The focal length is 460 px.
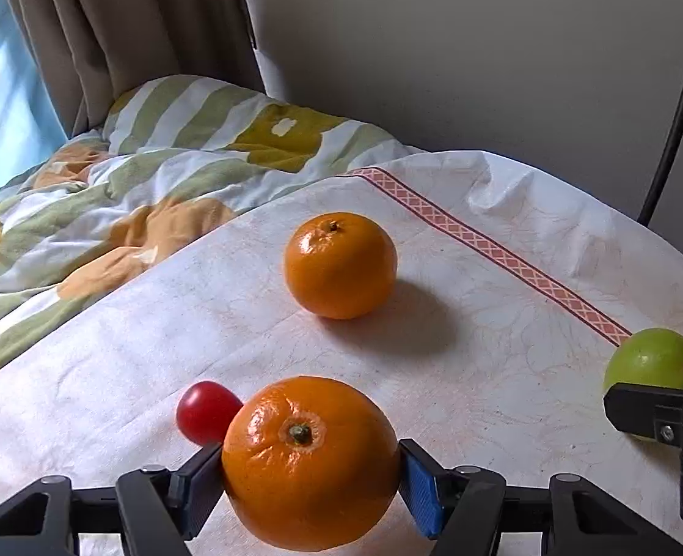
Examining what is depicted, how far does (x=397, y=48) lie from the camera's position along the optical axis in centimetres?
89.5

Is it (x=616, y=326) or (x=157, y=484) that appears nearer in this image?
(x=157, y=484)

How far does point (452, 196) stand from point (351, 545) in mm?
247

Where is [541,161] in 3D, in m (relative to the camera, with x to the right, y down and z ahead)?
(0.370, -0.225, 0.773)

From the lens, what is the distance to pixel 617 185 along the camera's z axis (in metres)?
0.661

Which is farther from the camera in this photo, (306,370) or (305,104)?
(305,104)

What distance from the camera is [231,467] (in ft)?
0.389

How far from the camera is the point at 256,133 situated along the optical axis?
2.824 feet

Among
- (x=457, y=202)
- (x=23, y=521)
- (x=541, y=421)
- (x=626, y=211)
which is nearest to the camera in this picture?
(x=23, y=521)

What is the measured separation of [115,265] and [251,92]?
0.556 meters

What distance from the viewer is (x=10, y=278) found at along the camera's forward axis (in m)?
0.618

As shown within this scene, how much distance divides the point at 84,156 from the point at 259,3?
25.83 inches

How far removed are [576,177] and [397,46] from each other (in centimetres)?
45.9

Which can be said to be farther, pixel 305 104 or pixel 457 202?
pixel 305 104

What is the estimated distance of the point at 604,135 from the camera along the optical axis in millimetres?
638

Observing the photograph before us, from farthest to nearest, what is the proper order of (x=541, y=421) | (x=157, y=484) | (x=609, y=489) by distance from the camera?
1. (x=541, y=421)
2. (x=609, y=489)
3. (x=157, y=484)

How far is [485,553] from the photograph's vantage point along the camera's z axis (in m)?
0.064

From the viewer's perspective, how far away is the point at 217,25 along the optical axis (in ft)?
3.900

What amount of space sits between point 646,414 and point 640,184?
0.674 meters

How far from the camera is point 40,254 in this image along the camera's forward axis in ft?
2.079

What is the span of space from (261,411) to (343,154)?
626 mm

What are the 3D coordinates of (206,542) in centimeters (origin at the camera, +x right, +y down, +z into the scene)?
(-5.7, 11.0, 16.3)

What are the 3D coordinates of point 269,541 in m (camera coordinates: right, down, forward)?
(-0.020, 0.076, 0.116)
